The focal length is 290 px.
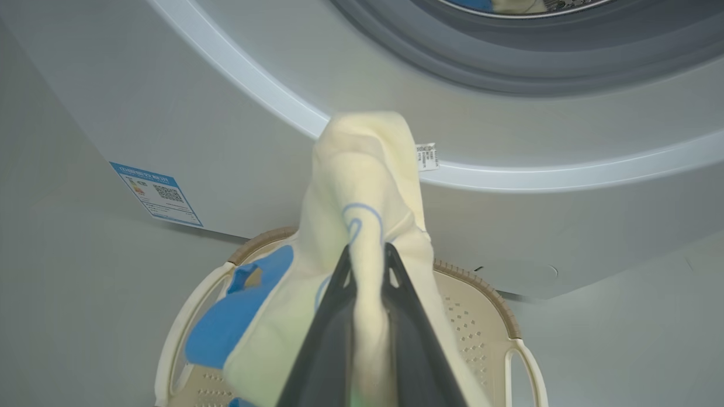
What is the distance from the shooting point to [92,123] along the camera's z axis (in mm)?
229

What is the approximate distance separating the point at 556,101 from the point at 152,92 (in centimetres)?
28.1

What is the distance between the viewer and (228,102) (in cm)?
20.0

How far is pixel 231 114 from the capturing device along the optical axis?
0.209 m

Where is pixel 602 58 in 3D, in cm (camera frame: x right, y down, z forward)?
(14.6, -8.8, 16.4)

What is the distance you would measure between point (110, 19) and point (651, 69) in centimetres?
32.2

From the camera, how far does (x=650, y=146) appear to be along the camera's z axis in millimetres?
202

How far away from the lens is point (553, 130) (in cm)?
20.7

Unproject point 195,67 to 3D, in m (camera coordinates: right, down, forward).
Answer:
(-0.105, -0.086, 0.177)

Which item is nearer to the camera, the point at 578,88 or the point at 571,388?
the point at 578,88

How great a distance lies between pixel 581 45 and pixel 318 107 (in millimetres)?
172

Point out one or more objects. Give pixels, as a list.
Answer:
- cloth (366, 182)

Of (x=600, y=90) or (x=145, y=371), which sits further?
(x=145, y=371)

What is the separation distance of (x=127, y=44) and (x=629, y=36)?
29.8 centimetres

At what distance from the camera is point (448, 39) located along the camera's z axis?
6.39 inches

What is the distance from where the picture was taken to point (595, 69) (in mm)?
170

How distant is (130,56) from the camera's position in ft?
0.564
